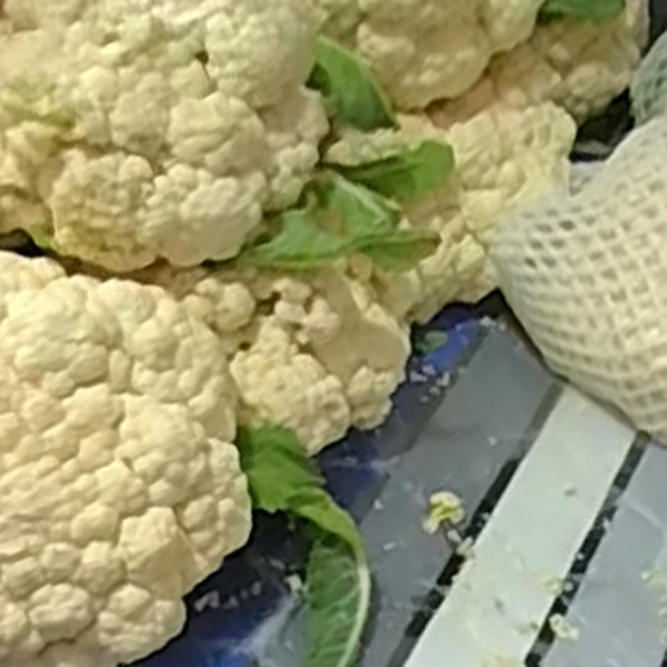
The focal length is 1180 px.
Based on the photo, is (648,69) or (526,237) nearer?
(526,237)

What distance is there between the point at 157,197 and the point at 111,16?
86 mm

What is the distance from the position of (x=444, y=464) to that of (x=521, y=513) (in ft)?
0.17

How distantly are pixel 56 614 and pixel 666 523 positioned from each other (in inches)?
13.21

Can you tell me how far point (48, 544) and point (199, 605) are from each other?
123mm

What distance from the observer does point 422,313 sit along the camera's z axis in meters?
0.72

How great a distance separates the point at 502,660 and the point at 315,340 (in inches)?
7.02

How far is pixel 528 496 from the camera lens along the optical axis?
2.089 ft

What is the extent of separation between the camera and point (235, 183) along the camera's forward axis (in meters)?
0.53

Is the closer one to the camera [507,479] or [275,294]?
[275,294]

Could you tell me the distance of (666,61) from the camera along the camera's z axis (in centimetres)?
83.2

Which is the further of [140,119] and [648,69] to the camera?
[648,69]

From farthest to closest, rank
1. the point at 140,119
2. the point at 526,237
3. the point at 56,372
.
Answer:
the point at 526,237 > the point at 140,119 > the point at 56,372

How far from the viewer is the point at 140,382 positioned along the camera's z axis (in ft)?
1.59

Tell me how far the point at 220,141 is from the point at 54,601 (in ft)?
0.69

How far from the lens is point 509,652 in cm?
56.1

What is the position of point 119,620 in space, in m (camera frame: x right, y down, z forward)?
(-0.089, 0.119, 0.473)

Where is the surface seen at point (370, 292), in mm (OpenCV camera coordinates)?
(18, -20, 621)

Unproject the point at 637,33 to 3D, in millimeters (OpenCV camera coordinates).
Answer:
(205, -202, 867)

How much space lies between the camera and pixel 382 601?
573 millimetres

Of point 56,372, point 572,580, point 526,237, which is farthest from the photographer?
point 526,237

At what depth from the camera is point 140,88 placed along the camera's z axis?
1.689 ft

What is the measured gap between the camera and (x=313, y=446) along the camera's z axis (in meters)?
0.56
